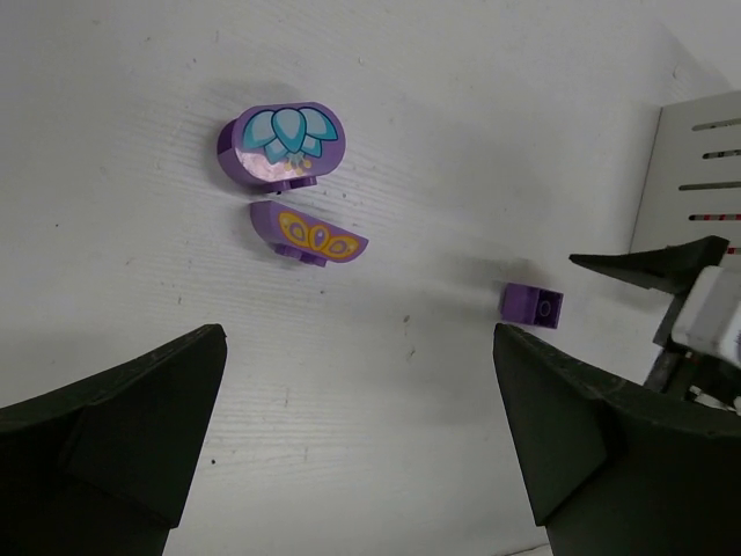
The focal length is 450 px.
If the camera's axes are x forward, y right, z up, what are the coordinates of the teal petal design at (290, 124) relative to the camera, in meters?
[0.232, -0.043, 0.082]
